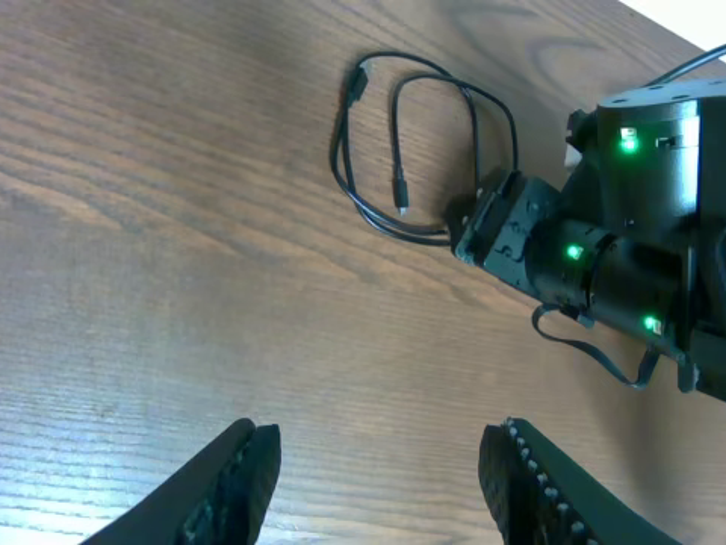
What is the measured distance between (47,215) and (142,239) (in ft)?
0.176

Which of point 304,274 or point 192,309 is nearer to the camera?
point 192,309

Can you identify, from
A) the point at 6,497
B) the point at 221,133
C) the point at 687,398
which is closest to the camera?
the point at 6,497

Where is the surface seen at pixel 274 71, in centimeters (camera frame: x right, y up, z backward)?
(-6.4, 14.6, -35.9)

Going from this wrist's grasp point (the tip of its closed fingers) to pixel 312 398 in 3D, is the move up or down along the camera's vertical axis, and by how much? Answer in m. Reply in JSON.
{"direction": "down", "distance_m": 0.055}

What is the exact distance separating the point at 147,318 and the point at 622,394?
41.5 cm

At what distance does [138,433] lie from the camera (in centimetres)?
30.7

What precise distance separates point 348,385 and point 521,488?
29.0 cm

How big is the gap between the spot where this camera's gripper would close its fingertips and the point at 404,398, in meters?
0.286

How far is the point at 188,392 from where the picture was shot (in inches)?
12.55

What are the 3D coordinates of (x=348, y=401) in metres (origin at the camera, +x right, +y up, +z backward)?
(-0.010, -0.094, -0.357)

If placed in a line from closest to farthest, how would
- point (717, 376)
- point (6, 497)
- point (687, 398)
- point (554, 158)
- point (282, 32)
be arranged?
1. point (717, 376)
2. point (6, 497)
3. point (282, 32)
4. point (554, 158)
5. point (687, 398)

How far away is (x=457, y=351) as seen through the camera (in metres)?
0.393

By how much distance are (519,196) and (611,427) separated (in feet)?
0.913

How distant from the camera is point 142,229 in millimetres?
318

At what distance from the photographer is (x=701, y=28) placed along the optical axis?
51.8 centimetres

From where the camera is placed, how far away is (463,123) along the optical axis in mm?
415

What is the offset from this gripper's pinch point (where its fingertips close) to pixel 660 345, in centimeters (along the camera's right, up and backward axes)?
(13.7, -0.1, -12.9)

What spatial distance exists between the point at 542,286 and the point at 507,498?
0.237m

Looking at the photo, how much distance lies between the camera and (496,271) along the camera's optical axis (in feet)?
1.003

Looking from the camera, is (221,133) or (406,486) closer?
(221,133)

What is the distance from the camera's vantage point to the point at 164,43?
1.094 feet

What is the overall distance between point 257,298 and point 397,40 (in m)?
0.237

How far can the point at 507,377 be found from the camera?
408 millimetres

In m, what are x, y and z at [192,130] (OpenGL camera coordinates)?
(-0.114, 0.095, -0.335)

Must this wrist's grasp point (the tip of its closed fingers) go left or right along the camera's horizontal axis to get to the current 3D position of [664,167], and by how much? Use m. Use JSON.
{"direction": "right", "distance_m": 0.120}
